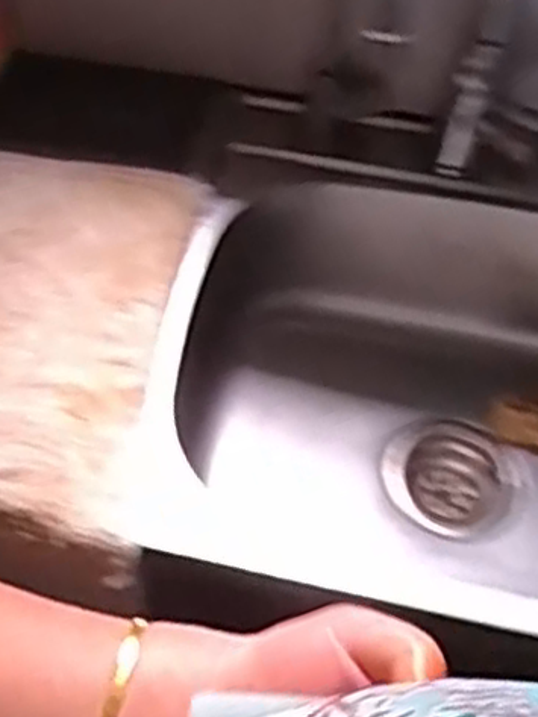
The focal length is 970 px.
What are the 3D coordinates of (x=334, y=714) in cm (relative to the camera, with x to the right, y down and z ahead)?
(1.9, 11.0, 31.3)

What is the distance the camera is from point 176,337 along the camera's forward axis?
0.69 meters

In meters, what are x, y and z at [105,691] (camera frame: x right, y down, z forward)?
(-0.064, 0.129, 0.384)

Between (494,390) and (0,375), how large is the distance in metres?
0.43

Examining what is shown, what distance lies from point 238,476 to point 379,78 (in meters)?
0.34

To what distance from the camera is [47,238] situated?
2.295 ft

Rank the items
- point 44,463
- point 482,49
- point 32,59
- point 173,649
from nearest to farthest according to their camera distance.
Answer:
point 173,649
point 44,463
point 482,49
point 32,59

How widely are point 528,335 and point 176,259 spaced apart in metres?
0.32

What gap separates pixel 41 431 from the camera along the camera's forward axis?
2.017ft

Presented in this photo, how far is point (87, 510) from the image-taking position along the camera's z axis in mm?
591

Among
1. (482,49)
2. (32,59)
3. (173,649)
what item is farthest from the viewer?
(32,59)

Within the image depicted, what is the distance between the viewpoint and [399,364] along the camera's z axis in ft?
2.84

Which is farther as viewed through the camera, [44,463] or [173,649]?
[44,463]

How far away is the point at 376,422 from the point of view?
0.87m

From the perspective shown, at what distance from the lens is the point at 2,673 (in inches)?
14.76

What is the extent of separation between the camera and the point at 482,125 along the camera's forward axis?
0.74m

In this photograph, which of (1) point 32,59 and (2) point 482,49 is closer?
(2) point 482,49

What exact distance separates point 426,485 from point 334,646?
490 mm

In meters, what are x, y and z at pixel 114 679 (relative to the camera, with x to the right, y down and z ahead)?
(-0.061, 0.126, 0.388)

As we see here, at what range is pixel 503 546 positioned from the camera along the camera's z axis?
819 millimetres

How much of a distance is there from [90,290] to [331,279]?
23.4 cm

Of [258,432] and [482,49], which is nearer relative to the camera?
[482,49]

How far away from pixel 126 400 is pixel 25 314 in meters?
0.10
